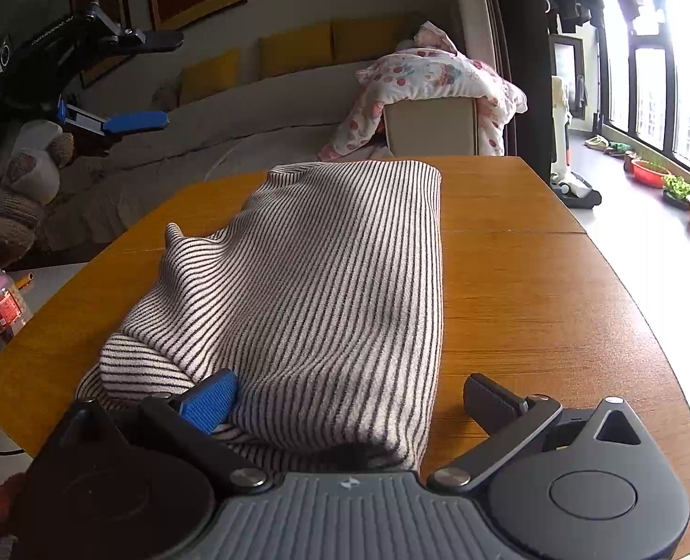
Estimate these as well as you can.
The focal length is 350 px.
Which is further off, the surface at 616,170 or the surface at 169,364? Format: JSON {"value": "surface at 616,170"}
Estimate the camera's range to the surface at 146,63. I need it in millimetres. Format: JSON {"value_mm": 1643}
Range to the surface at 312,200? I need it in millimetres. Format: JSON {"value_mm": 271}
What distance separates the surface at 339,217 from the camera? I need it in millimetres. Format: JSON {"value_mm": 238}
